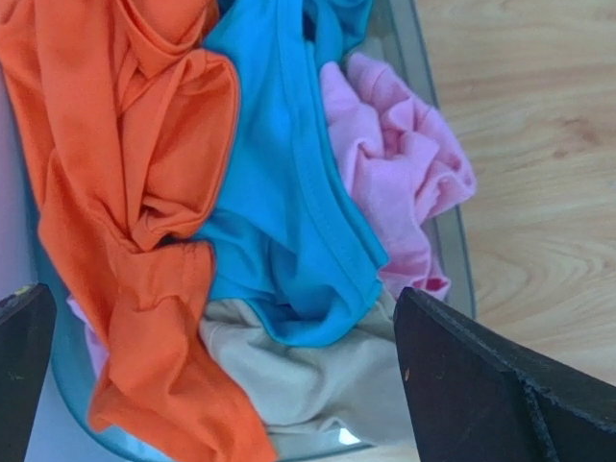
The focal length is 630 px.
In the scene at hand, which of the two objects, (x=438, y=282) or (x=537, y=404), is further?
(x=438, y=282)

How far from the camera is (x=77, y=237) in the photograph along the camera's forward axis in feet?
1.161

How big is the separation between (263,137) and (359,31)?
98mm

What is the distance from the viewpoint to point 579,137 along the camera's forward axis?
0.419 metres

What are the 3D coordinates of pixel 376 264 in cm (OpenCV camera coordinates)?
(3.2, 1.6, 31.1)

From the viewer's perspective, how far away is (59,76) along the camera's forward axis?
0.325 meters

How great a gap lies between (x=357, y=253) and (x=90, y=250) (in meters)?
0.158

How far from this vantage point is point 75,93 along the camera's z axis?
1.068ft

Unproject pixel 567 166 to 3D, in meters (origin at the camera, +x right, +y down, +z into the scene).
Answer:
(0.162, -0.041, 0.418)

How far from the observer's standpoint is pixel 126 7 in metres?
0.316

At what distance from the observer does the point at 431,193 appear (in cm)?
32.1

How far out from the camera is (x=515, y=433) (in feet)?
0.301

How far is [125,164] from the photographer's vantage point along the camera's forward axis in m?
0.341

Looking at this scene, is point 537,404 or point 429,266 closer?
point 537,404

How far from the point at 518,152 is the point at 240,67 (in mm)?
194

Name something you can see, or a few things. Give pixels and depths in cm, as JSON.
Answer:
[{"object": "orange shirt", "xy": [124, 147], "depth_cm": 34.0}]

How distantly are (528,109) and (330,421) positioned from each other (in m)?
0.239

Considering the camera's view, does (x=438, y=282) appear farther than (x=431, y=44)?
No
